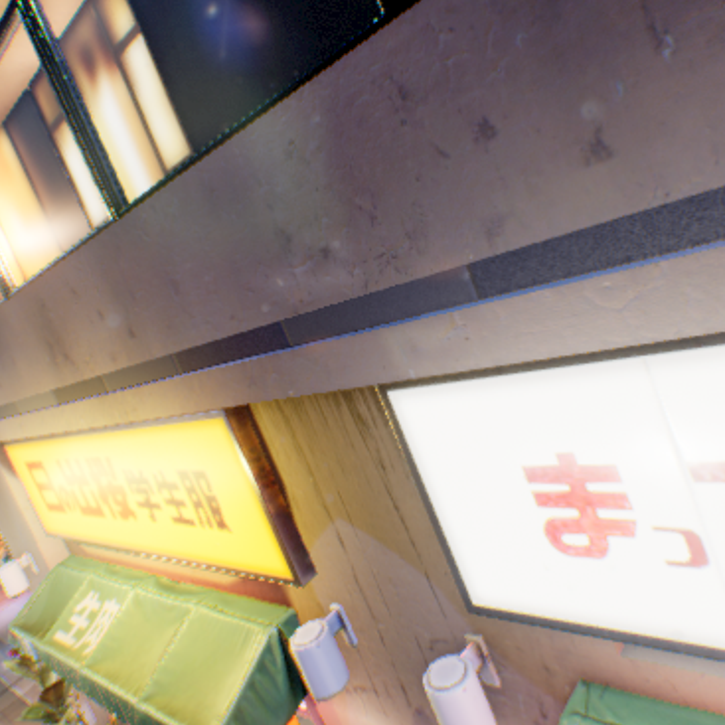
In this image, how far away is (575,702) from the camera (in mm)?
3255

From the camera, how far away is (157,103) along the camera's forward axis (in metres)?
4.33

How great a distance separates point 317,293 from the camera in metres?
3.09

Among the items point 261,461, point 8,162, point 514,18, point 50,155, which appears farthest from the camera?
point 8,162

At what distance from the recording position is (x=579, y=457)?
8.57 ft

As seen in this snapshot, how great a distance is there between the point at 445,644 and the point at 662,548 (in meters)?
1.95

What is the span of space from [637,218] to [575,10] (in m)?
0.66

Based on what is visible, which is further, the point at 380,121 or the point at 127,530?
the point at 127,530

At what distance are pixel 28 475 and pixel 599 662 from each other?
293 inches

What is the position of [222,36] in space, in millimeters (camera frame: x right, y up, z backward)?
(-851, 1996, -3712)

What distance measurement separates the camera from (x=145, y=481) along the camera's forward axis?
229 inches

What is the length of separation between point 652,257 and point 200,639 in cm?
509

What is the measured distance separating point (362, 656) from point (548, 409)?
3022 millimetres

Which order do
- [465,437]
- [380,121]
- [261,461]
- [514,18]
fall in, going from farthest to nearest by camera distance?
[261,461], [465,437], [380,121], [514,18]

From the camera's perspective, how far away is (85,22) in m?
4.49

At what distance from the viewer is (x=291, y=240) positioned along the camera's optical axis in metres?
3.05

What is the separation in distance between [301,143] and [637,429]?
1828 millimetres

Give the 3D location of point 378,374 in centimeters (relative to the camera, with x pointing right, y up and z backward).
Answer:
(8, -4, -303)

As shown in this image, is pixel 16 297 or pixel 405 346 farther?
pixel 16 297

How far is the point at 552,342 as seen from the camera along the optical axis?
2336 millimetres

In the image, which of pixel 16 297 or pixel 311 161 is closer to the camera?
pixel 311 161

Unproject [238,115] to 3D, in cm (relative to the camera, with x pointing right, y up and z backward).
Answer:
(-78, 158, -390)

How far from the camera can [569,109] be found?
194 centimetres
